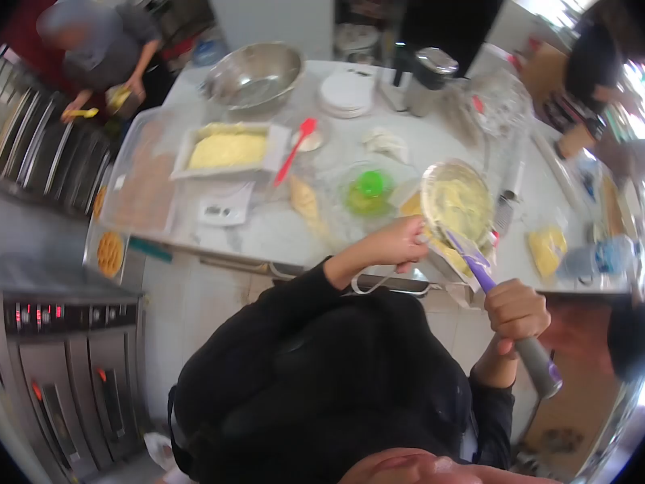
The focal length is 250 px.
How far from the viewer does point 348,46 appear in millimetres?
1319

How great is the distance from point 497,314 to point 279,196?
45.5 centimetres

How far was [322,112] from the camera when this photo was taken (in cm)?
56.2

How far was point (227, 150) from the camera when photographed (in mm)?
461

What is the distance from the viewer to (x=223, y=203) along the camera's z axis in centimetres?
50.5

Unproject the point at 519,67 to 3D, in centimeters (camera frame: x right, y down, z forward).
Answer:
(235.1, -204.2, 164.7)

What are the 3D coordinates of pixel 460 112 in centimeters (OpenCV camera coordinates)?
(36.5, -33.7, 51.4)

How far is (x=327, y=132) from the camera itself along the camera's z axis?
53.7 centimetres

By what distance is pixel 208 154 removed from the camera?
454 mm

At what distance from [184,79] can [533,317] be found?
98.5 centimetres

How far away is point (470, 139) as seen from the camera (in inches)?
21.67

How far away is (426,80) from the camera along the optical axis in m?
0.445

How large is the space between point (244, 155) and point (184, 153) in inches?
5.80

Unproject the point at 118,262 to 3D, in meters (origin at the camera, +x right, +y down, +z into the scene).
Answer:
(-0.905, 0.096, 0.820)

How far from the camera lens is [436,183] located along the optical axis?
39.8 centimetres

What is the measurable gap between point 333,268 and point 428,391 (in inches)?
7.70
